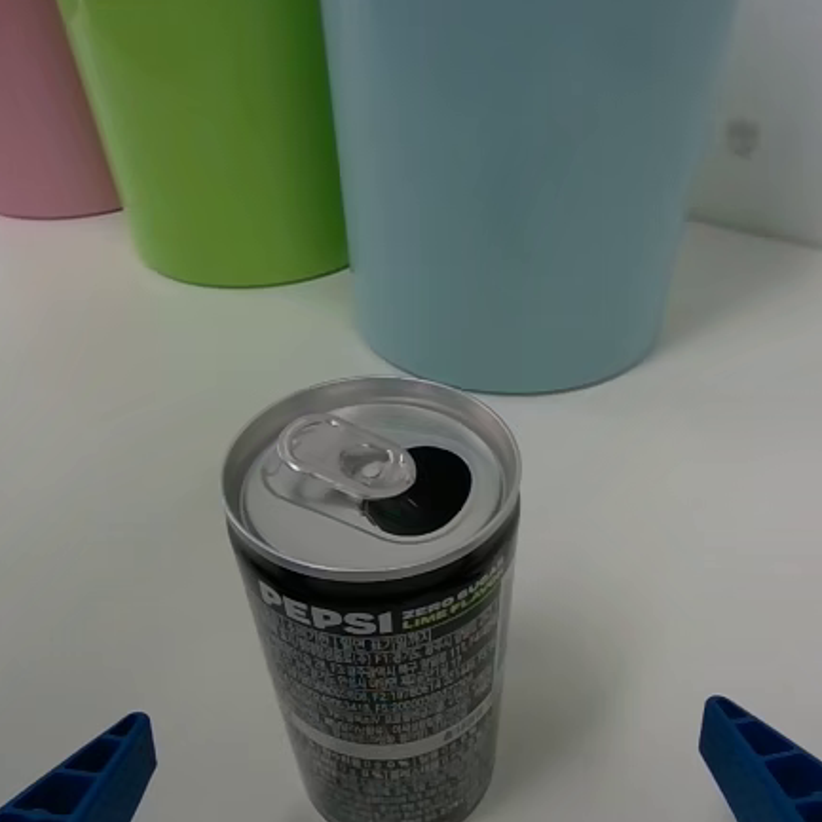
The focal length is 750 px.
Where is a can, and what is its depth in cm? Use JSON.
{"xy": [378, 610], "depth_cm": 11.8}
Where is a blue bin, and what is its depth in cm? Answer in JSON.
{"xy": [517, 122], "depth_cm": 24.4}
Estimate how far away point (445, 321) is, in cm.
30.2
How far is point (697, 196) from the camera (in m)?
0.436
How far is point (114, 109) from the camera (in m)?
0.340
